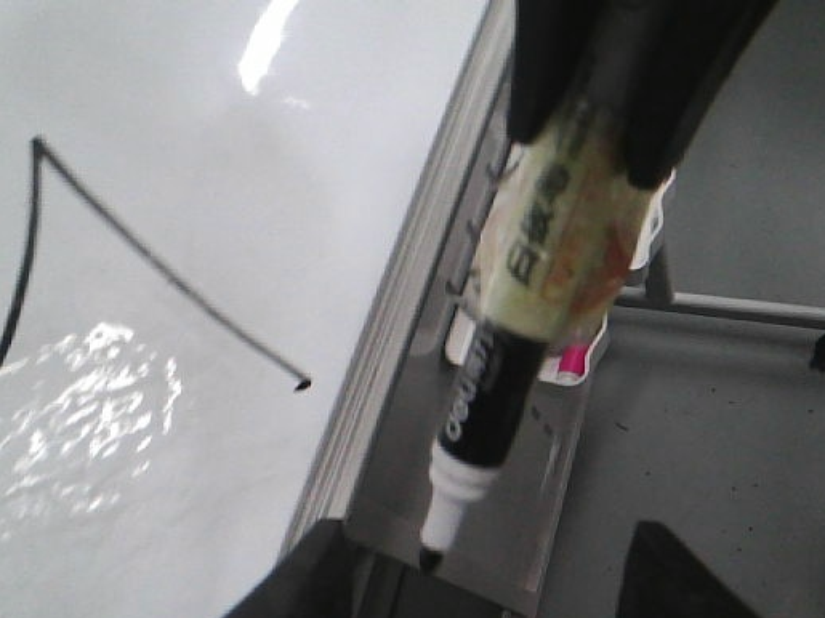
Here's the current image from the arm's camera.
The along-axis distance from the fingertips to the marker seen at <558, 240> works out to 3.4 centimeters.
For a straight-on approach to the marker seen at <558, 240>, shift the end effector 1.3 centimeters to the right and 4.3 centimeters up.
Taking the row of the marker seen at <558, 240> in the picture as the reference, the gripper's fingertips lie below it.
